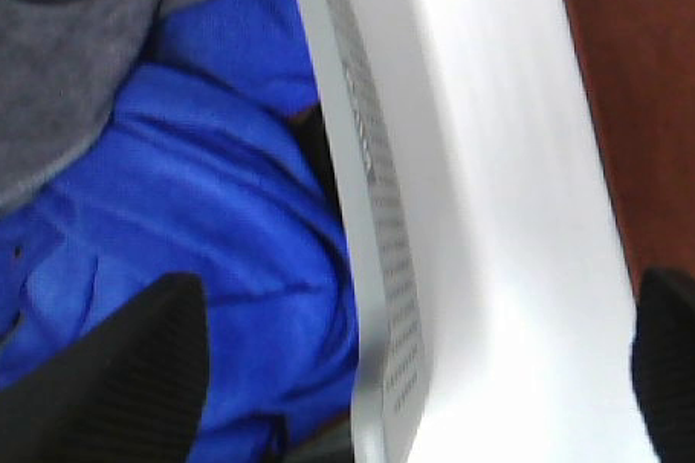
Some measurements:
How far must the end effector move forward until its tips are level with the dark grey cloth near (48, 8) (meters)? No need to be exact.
Roughly 0.27 m
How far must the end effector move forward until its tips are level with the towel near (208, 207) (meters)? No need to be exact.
Roughly 0.19 m
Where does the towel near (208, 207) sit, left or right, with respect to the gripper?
Left
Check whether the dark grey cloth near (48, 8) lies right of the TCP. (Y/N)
N
